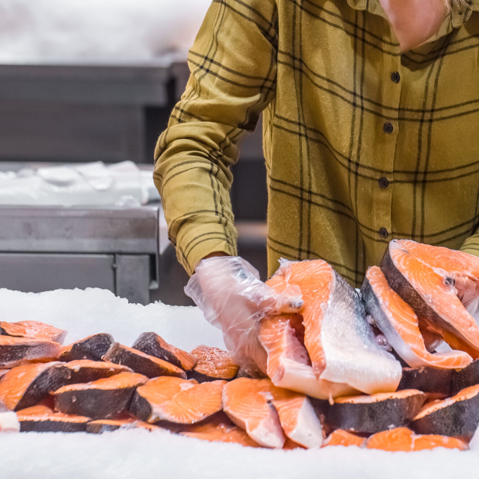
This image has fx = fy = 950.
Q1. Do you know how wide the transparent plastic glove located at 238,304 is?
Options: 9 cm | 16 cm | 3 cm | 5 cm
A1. 16 cm

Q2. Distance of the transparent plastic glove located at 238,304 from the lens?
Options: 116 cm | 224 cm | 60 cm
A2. 116 cm

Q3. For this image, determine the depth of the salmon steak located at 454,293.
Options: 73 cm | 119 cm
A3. 119 cm

